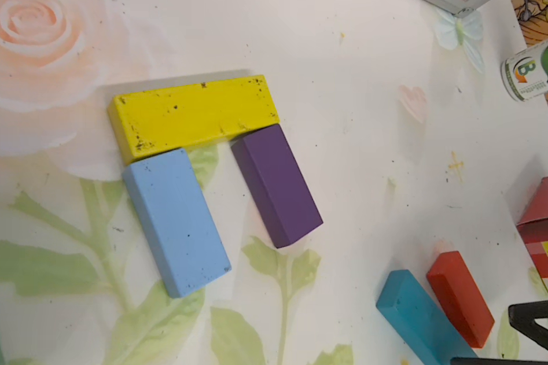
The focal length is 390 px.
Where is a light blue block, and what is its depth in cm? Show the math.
Pixel: (183, 239)
Edge pixels: (151, 157), (202, 287)
Size in pixels = √((202 − 151)² + (287 − 157)²) = 140 px
True size ≈ 6.1 cm
Depth = focal length × true size ÷ size in pixels = 390 × 6.1 ÷ 140 = 17.0 cm
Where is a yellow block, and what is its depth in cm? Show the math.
Pixel: (172, 118)
Edge pixels: (186, 86), (201, 145)
Size in pixels = √((201 − 186)² + (145 − 86)²) = 61 px
True size ≈ 3.0 cm
Depth = focal length × true size ÷ size in pixels = 390 × 3.0 ÷ 61 = 19.2 cm
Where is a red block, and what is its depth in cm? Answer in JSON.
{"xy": [449, 277], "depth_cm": 28.2}
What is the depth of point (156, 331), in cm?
17.7
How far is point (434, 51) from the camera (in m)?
0.375
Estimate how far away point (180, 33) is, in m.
0.223
